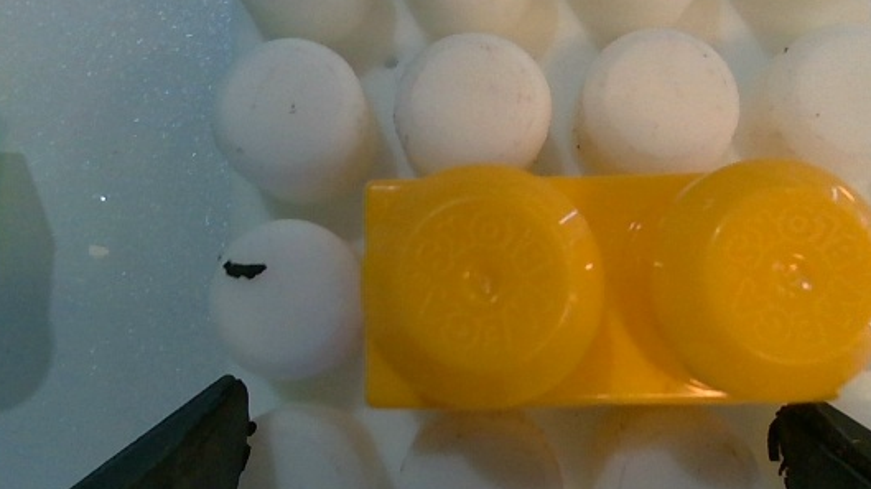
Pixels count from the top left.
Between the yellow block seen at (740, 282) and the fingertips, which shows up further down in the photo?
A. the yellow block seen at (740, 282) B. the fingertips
B. the fingertips
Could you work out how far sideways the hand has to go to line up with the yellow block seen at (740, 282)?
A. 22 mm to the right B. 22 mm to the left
A. 22 mm to the right
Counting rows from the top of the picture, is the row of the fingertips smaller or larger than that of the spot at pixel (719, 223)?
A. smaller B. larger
B. larger
